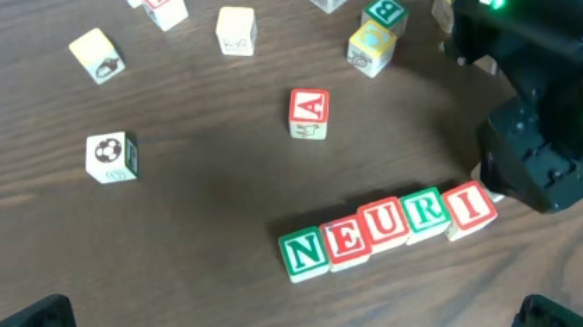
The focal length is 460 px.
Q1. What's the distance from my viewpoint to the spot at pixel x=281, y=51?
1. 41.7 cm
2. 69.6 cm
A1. 1

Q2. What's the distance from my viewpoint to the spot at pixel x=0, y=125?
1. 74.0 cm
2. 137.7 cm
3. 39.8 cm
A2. 3

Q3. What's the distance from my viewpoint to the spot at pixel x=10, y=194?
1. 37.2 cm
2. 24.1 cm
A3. 1

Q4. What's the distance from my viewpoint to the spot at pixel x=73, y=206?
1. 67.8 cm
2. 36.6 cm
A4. 2

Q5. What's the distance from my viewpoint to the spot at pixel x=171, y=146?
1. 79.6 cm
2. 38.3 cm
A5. 2

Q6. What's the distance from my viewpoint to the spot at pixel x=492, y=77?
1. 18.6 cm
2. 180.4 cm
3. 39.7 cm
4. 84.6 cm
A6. 3

